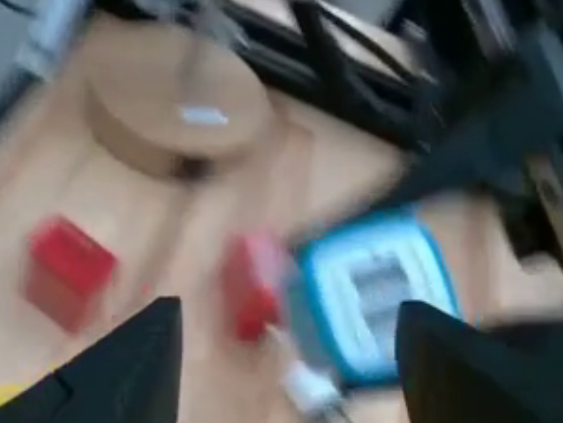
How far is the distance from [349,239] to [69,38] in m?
0.412

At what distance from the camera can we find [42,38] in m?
0.465

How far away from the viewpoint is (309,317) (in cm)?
14.4

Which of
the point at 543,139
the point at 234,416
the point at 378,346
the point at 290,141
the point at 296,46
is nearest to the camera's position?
the point at 378,346

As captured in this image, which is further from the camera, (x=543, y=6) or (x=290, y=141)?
(x=290, y=141)

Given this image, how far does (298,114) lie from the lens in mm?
561

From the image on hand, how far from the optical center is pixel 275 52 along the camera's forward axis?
57.5 cm

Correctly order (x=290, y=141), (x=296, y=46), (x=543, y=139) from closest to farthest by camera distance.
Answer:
(x=543, y=139) < (x=290, y=141) < (x=296, y=46)

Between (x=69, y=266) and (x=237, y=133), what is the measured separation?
7.38 inches

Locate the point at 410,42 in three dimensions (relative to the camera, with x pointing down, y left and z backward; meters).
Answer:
(-0.188, -0.142, -0.704)

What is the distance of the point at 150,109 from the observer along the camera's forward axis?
0.444 m

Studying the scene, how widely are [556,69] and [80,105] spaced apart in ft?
1.246

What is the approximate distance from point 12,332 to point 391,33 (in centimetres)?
52.8

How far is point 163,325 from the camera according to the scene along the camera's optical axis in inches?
3.57

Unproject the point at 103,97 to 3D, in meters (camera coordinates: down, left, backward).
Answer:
(-0.082, 0.129, -0.436)

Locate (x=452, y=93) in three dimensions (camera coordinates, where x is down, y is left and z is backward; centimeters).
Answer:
(-3.7, -5.3, -19.8)

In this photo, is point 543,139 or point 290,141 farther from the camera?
point 290,141

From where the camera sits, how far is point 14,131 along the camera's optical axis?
42.5cm

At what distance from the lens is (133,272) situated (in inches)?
15.55

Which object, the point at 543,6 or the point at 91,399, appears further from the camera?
the point at 543,6

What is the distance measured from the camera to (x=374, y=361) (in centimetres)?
14.1

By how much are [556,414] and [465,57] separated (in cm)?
16.6

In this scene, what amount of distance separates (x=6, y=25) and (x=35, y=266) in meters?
1.616
